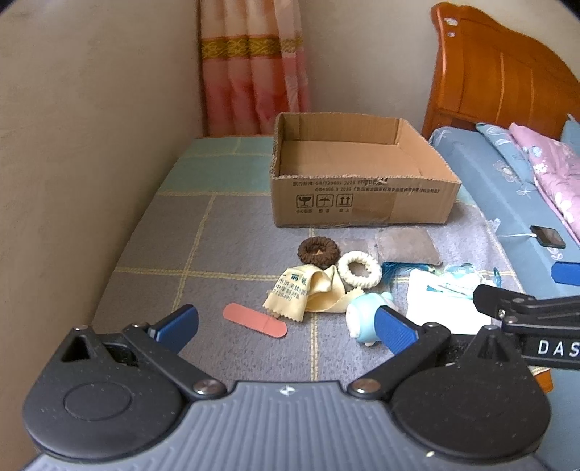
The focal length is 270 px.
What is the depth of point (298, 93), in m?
0.828
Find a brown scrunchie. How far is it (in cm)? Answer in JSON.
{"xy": [321, 252], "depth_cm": 31.2}
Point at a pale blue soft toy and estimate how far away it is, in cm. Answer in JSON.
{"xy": [361, 309], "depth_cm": 22.6}
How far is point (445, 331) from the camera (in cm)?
8.5
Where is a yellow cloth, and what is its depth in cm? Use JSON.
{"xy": [303, 288], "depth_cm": 25.2}
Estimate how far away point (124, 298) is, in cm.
27.5
